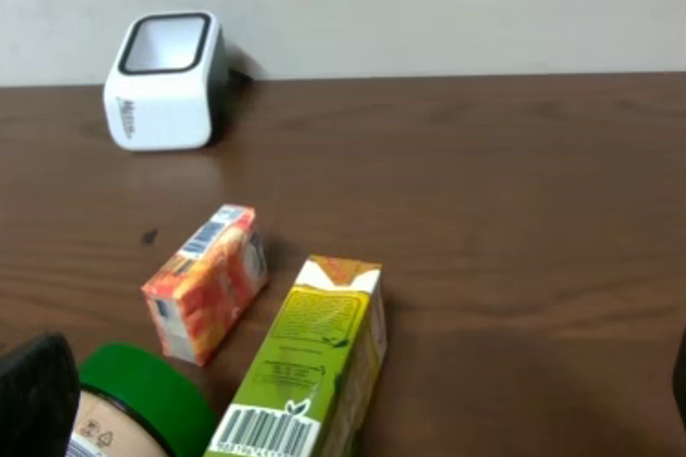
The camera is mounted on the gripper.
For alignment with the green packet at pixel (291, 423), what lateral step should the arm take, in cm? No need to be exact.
3 to the left
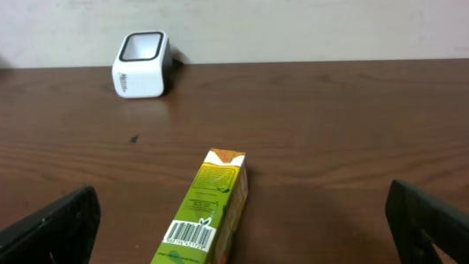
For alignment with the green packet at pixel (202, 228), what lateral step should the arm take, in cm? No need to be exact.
3 to the left
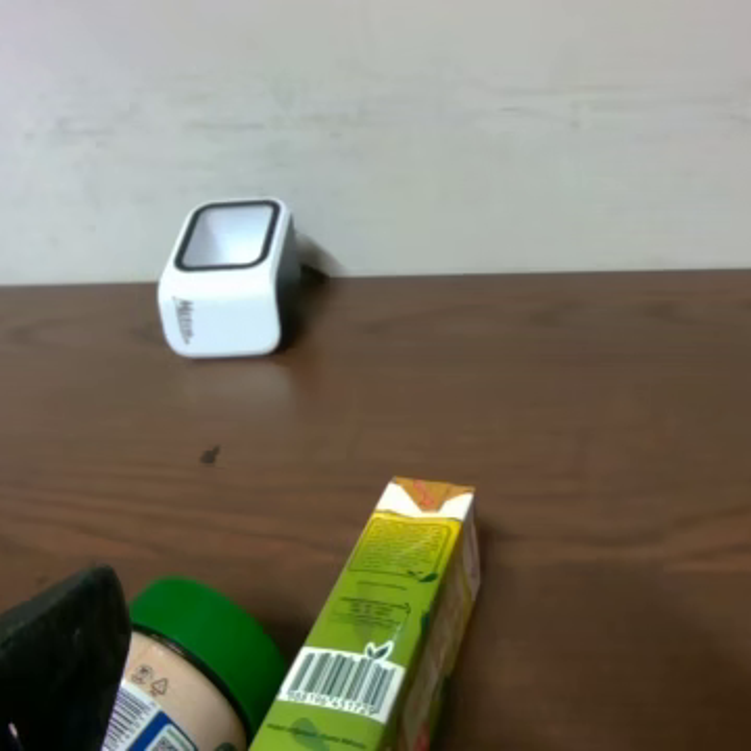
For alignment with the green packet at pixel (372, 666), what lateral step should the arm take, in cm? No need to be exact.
3 to the left
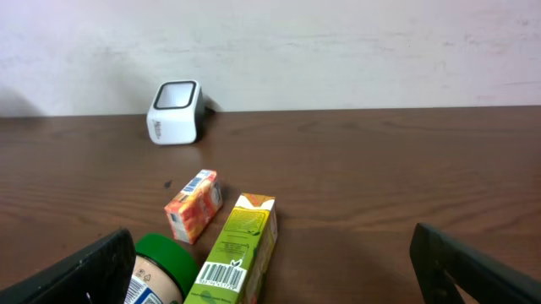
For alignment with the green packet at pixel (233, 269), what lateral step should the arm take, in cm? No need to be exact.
3 to the left
